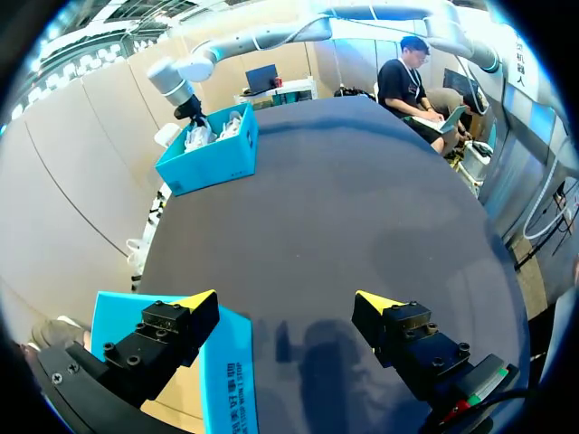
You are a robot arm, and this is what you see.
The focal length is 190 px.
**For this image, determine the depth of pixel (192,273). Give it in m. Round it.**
about 0.38 metres

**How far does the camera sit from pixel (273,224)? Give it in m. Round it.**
about 0.43 metres

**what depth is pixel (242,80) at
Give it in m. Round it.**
about 1.95 metres

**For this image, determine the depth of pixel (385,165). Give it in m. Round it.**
about 0.49 metres

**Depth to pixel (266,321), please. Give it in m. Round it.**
about 0.30 metres

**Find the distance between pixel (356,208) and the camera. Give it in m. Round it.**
about 0.41 metres

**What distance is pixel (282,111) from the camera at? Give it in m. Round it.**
about 0.88 metres

